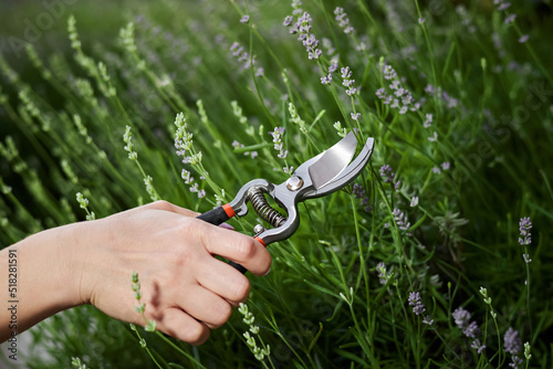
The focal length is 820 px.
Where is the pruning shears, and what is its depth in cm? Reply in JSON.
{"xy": [295, 191], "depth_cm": 51.1}
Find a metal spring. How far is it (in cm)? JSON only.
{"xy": [264, 208], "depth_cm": 50.1}
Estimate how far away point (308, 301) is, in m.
0.66
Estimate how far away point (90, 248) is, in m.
0.48
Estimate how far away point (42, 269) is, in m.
0.49
